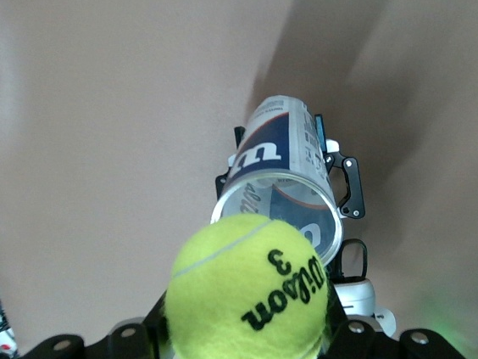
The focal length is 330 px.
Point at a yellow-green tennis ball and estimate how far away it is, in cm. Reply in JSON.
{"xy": [246, 305], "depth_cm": 11.0}
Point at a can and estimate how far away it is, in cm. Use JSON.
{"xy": [277, 179], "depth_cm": 17.0}
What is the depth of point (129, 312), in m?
0.57
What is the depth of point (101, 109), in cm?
36.8
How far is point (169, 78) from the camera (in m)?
0.35
